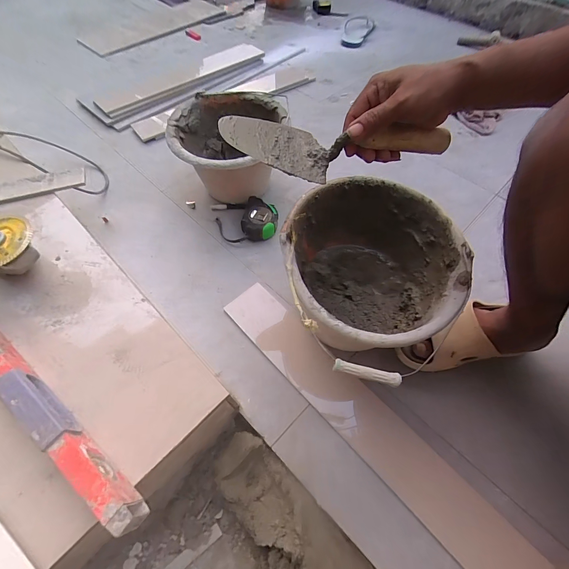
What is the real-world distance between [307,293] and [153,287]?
367mm

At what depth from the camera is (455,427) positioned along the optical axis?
500mm

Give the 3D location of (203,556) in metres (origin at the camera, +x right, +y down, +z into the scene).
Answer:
(-0.121, 0.406, 0.454)

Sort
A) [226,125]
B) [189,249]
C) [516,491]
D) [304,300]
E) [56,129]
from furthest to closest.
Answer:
[56,129] > [189,249] > [516,491] > [304,300] > [226,125]

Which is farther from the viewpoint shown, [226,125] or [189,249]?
[189,249]

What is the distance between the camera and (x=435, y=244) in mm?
489

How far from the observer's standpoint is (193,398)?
0.421 meters

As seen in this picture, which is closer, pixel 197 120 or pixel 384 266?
pixel 384 266

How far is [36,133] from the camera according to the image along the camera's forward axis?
85.9 centimetres

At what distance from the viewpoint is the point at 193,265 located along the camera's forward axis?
2.116ft

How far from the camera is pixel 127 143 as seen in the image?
0.849 m

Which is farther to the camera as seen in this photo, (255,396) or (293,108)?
(293,108)

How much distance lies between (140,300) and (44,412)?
0.617ft

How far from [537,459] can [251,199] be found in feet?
2.337

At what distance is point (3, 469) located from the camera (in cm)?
36.3

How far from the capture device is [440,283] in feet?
1.507

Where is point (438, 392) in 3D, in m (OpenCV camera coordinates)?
(0.268, 0.187, 0.528)

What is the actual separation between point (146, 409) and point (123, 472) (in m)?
0.073

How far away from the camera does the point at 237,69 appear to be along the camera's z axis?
1086mm

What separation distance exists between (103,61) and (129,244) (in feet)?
2.814

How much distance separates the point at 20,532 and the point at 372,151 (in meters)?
0.592

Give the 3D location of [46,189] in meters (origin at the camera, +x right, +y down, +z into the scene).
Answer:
(-0.468, -0.187, 0.597)

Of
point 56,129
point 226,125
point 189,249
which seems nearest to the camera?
point 226,125
